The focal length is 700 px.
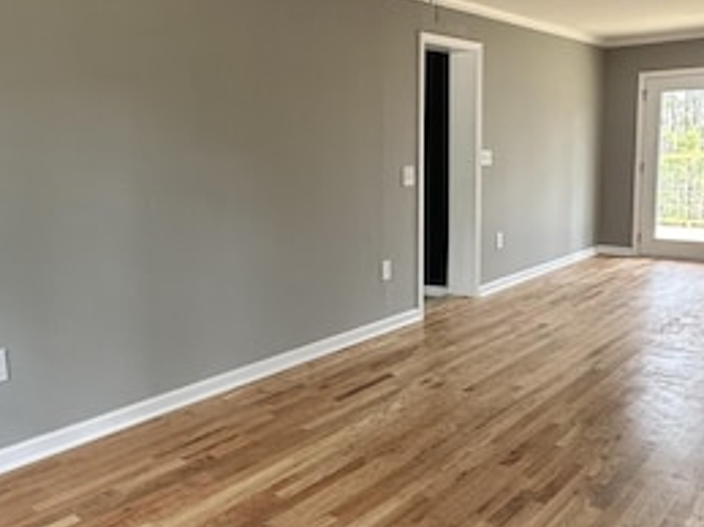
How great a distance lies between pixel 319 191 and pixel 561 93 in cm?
389

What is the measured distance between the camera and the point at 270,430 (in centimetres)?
331

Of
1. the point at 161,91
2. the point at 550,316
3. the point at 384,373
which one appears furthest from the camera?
the point at 550,316

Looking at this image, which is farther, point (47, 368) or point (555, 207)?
point (555, 207)

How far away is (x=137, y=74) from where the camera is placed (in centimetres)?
316

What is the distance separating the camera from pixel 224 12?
3.57 metres

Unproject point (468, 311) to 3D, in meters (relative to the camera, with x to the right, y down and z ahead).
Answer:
(0.87, 0.36, 5.68)

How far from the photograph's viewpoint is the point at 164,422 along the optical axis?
11.1 ft

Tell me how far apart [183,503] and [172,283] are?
119 centimetres

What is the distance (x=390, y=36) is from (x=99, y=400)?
3.03 meters

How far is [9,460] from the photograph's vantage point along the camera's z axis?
112 inches

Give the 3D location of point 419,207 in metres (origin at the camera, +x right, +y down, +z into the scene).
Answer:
(0.45, -0.42, 5.18)

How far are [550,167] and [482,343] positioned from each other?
2988 millimetres

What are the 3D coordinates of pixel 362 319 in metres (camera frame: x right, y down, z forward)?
(0.04, 0.36, 4.80)

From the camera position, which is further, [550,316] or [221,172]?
[550,316]

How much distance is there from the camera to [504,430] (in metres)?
3.36

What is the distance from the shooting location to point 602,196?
325 inches

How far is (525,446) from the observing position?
3192 mm

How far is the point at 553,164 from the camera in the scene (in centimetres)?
718

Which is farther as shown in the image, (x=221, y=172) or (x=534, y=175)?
(x=534, y=175)

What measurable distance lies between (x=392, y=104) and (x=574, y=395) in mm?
2187

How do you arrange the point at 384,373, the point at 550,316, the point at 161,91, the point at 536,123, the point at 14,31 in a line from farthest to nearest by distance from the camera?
1. the point at 536,123
2. the point at 550,316
3. the point at 384,373
4. the point at 161,91
5. the point at 14,31

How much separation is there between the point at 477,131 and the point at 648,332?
2.01 metres
